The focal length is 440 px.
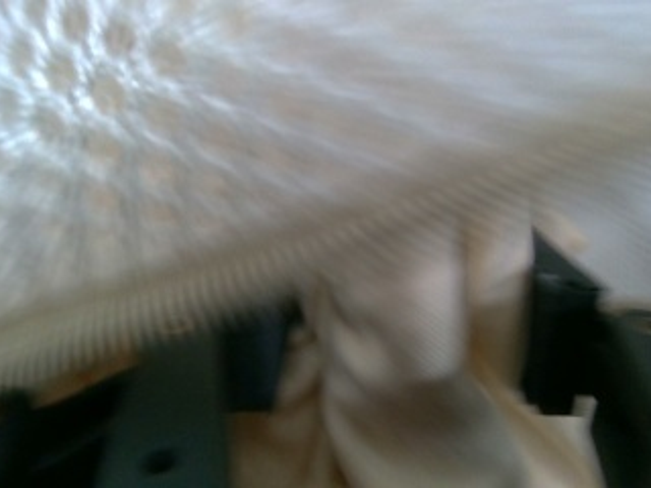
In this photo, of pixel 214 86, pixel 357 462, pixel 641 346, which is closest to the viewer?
pixel 641 346

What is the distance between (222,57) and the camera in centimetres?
14.7

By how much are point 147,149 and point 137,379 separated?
76 millimetres

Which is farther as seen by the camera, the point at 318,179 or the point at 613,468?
the point at 318,179

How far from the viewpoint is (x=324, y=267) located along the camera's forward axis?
0.303 feet

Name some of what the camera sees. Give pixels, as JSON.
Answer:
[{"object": "mesh", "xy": [165, 153]}]

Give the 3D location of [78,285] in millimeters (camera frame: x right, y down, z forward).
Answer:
(-54, 9, 98)

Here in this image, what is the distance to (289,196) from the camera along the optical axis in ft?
0.350

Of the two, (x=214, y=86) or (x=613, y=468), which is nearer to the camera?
(x=613, y=468)

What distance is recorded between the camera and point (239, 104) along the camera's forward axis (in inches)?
5.24

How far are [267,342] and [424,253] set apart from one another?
0.122 feet

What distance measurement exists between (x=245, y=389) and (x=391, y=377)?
0.092 ft

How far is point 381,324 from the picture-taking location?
0.290 ft

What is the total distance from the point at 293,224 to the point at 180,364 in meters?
0.042

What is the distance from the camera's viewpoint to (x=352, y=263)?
0.093 metres

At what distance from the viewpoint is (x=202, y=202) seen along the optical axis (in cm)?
10.7

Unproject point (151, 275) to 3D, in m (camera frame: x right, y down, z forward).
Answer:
(-0.037, 0.007, 0.094)

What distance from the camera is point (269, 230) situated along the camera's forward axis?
98 mm
